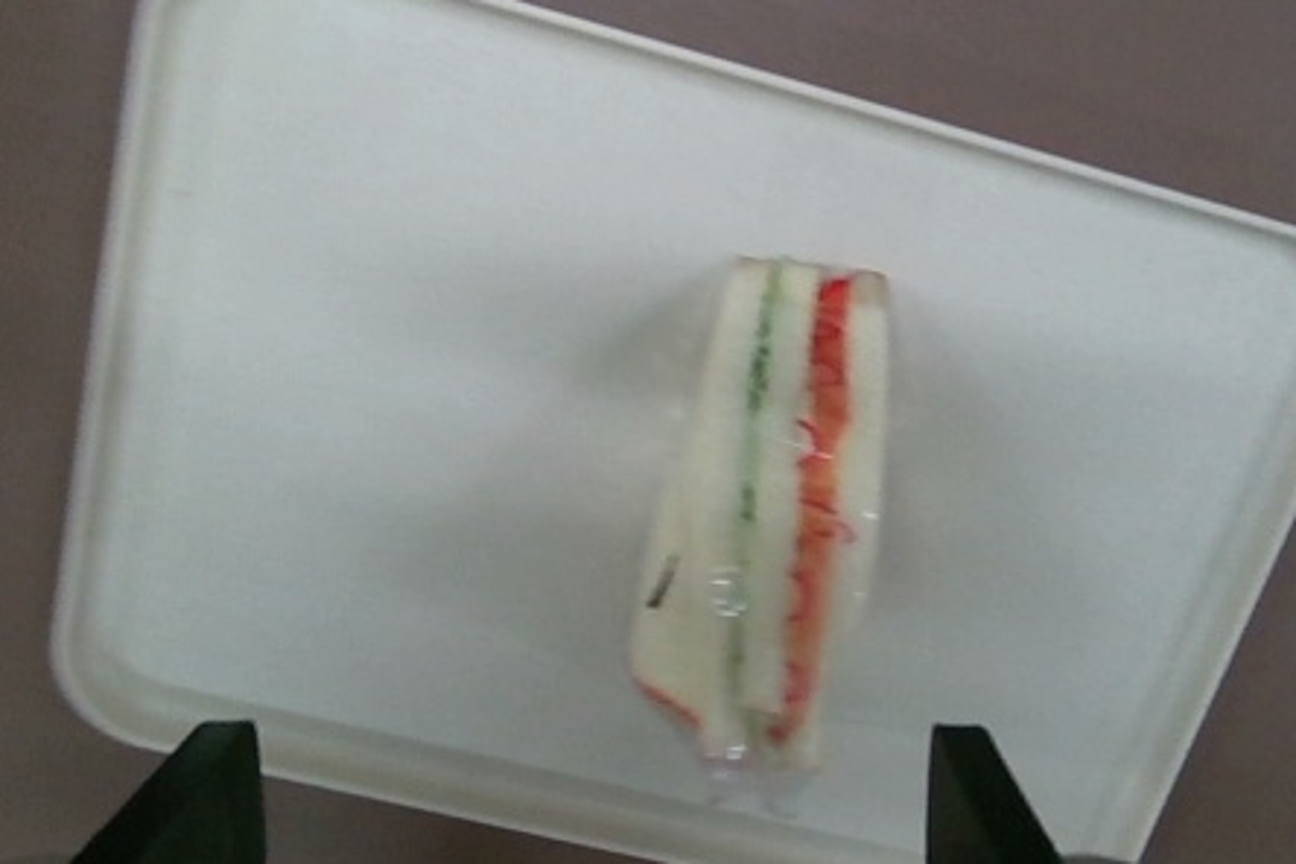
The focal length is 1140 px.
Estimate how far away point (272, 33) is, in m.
0.33
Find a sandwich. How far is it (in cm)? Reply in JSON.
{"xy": [769, 521], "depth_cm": 29.2}
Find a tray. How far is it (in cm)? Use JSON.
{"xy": [392, 334], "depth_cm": 35.2}
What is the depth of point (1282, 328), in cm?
35.8
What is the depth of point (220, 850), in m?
0.14
